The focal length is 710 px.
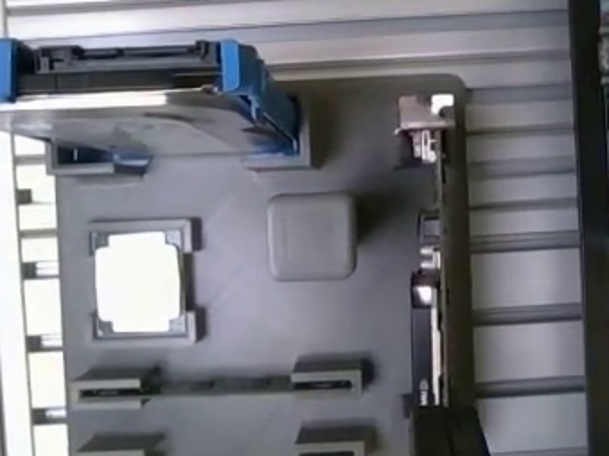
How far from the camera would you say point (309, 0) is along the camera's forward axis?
1.233ft

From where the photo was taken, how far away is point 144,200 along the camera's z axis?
383mm

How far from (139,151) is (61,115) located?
10.4 cm

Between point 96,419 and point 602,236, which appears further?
point 96,419

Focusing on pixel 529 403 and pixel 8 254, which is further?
pixel 8 254

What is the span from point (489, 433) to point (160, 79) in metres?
0.258

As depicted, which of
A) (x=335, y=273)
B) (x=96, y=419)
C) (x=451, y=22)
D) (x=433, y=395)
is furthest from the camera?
(x=96, y=419)

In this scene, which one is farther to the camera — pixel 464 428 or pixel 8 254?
pixel 8 254

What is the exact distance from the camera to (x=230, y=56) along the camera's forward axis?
0.217 m

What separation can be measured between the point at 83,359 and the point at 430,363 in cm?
19.2

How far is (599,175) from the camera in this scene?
0.342 metres

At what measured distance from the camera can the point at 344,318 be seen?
37.5 cm

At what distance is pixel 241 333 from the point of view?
38.1 centimetres

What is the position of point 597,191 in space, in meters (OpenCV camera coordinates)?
(0.147, -0.018, 0.343)

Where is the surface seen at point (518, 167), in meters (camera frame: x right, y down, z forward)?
(0.113, -0.032, 0.366)

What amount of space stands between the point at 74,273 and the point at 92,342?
0.121 feet

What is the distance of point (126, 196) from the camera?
0.384 meters

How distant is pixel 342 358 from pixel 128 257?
12.1 cm

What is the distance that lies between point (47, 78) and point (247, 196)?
15.5 cm

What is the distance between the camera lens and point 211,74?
22.6cm

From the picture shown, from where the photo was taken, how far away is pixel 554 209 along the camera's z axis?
364 mm

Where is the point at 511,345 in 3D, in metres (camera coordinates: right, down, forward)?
(0.110, 0.063, 0.371)

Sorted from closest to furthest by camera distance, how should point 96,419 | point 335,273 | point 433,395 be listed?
point 335,273 → point 433,395 → point 96,419
